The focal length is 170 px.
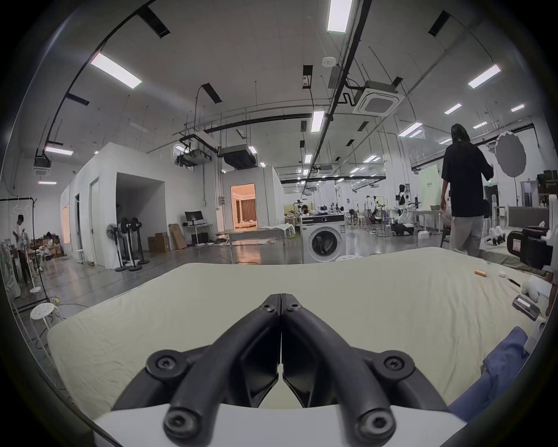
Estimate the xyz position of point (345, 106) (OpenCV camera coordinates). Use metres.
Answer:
(2.775, -4.923, 5.446)

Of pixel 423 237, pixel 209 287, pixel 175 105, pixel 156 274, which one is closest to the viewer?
pixel 209 287

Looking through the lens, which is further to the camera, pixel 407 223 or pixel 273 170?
pixel 273 170

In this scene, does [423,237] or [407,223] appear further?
[407,223]

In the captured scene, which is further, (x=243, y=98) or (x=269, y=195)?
(x=269, y=195)

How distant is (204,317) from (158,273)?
2.92 m

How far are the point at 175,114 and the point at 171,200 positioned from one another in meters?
3.60

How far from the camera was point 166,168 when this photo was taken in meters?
4.62

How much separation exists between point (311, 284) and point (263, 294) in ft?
0.75

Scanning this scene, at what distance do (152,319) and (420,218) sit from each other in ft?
25.23

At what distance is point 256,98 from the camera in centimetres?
497.0

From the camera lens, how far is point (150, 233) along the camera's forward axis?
467.6cm

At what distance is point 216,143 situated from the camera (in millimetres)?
4807

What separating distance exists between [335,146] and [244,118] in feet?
18.49

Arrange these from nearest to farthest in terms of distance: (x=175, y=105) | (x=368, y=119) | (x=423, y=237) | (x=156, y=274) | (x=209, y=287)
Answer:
(x=209, y=287) < (x=156, y=274) < (x=423, y=237) < (x=175, y=105) < (x=368, y=119)

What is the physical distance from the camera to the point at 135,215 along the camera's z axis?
4.65 metres

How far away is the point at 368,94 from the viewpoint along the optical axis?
2.41 metres

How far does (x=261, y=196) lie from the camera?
718.2 cm

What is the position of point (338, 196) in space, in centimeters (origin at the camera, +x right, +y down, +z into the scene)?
(299.1, -139.8, 795.5)

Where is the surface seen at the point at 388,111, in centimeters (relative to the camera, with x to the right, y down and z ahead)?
(271.5, -279.8, 287.7)

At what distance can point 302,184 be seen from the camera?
27.724ft

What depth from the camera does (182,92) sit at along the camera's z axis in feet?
12.17

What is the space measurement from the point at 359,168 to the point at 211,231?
8067 mm
